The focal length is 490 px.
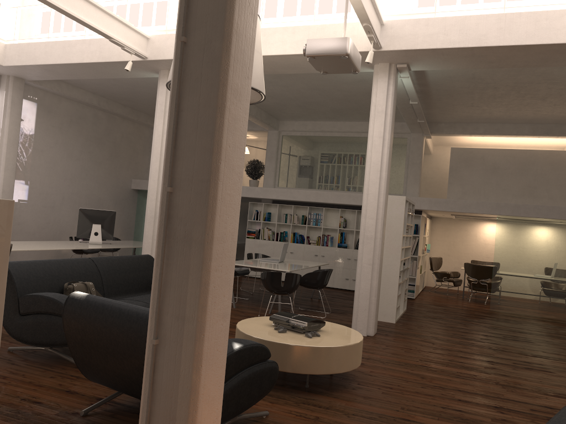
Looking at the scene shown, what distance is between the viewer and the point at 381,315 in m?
10.5

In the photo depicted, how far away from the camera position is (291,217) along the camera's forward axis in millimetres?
15856

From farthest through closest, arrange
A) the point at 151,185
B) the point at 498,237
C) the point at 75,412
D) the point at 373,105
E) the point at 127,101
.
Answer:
the point at 127,101 → the point at 498,237 → the point at 151,185 → the point at 373,105 → the point at 75,412

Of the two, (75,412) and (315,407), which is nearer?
(75,412)

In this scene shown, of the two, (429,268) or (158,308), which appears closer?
(158,308)

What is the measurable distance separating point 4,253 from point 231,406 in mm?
2348

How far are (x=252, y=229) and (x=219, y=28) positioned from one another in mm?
13413

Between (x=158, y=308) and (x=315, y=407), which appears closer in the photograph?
(x=158, y=308)

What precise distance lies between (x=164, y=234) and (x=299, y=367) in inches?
120

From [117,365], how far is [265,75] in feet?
28.7

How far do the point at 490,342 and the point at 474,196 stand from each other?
6.58 metres

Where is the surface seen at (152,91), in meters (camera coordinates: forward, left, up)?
(14.11, 3.75, 3.46)

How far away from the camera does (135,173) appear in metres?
17.7

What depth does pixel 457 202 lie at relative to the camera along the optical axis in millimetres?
13632

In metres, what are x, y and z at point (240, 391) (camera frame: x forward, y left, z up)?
(4.26, 0.37, -1.56)

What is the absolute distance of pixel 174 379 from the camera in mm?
2999

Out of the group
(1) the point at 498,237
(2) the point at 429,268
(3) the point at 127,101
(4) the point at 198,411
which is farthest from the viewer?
(2) the point at 429,268

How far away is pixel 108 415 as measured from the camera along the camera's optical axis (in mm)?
4527

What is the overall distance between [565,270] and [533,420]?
9.00m

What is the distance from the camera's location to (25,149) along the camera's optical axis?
1327cm

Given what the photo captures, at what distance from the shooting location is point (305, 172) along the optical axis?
16.4m

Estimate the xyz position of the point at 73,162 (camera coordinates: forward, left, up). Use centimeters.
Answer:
(1492, 637, 151)

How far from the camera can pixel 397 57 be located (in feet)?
28.4
